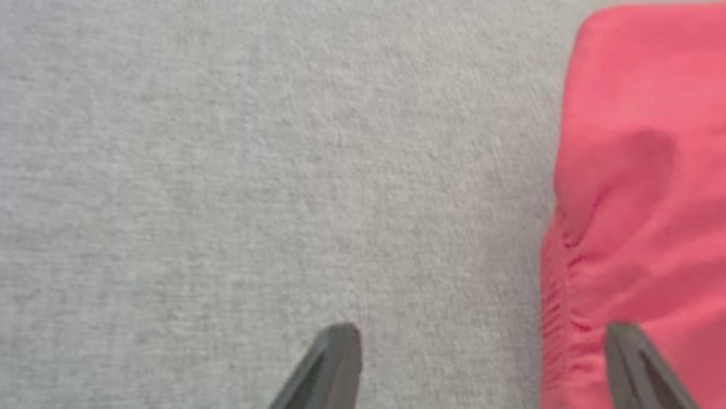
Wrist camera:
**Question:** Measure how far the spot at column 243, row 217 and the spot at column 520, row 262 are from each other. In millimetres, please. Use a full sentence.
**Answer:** The 3D distance between the spot at column 243, row 217 and the spot at column 520, row 262 comes to 81 mm.

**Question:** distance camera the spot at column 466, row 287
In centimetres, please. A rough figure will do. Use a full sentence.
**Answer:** Along the camera's viewing axis, the spot at column 466, row 287 is 18 cm out.

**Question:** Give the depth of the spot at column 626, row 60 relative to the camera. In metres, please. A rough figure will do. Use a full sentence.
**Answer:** The spot at column 626, row 60 lies at roughly 0.16 m from the camera.

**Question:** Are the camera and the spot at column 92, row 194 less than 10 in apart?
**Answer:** Yes

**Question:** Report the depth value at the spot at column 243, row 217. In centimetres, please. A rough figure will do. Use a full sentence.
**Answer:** The distance from the camera to the spot at column 243, row 217 is 18 cm.

